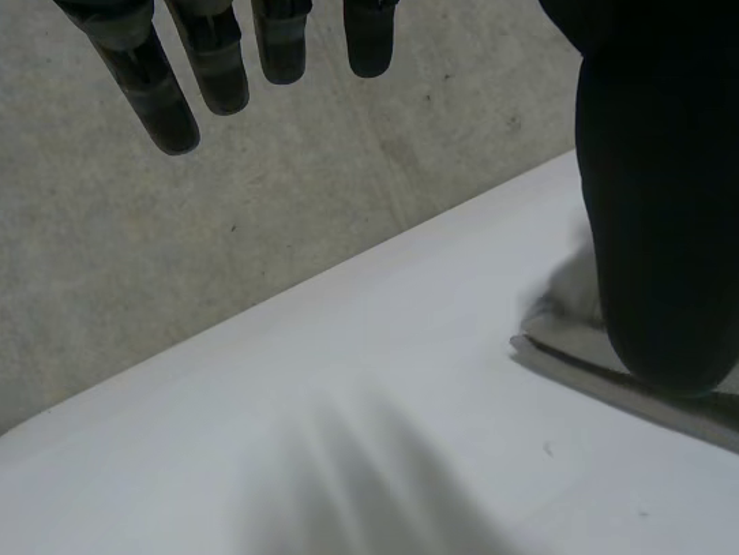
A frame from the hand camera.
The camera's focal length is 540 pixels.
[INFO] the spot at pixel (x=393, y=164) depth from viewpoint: 0.717 metres
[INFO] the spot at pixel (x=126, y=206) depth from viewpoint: 0.629 metres
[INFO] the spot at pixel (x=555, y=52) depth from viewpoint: 0.762 metres
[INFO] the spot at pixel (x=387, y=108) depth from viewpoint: 0.702 metres
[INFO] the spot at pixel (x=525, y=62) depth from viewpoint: 0.751 metres
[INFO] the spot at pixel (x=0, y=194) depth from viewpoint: 0.590 metres
